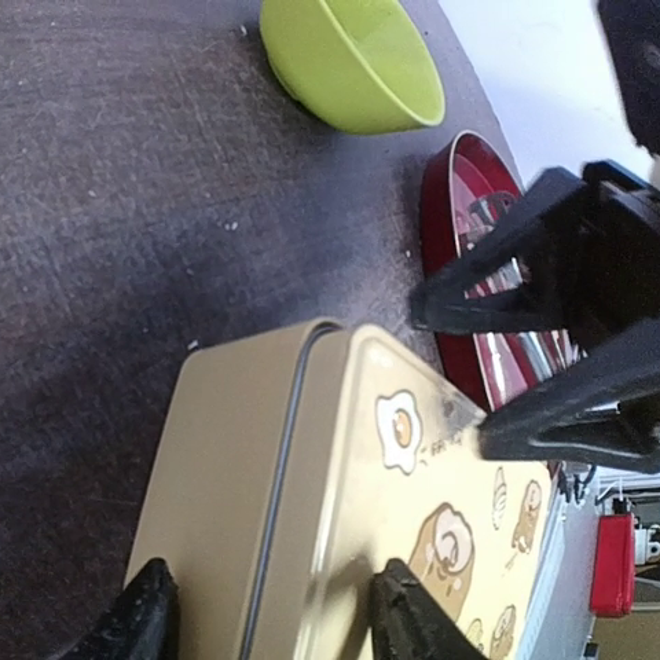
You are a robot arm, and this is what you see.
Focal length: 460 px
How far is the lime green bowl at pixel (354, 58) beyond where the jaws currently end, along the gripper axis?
About 12.2 cm.
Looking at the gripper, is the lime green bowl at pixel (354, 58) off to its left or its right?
Right.
